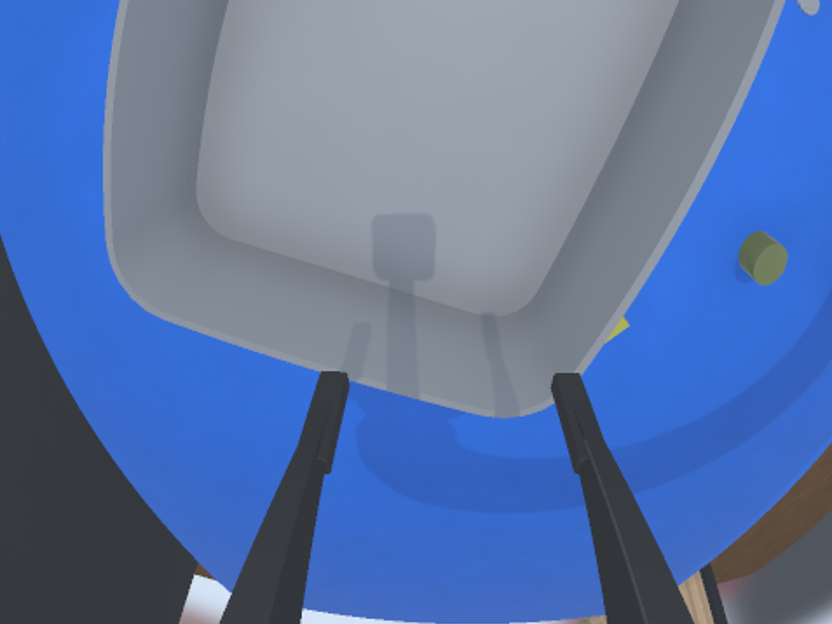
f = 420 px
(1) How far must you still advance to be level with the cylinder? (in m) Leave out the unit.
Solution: 0.106
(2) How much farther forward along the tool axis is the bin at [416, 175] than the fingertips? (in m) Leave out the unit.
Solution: 0.128
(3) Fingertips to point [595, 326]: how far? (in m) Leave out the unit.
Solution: 0.085
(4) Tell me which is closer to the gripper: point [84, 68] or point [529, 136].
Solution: point [529, 136]
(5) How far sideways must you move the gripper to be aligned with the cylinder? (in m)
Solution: 0.210 to the right
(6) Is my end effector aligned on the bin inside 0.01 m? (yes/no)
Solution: no
